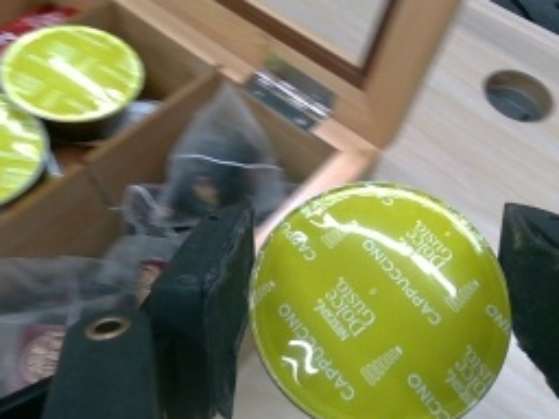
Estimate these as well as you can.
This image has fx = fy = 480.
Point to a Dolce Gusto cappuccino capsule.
column 381, row 308
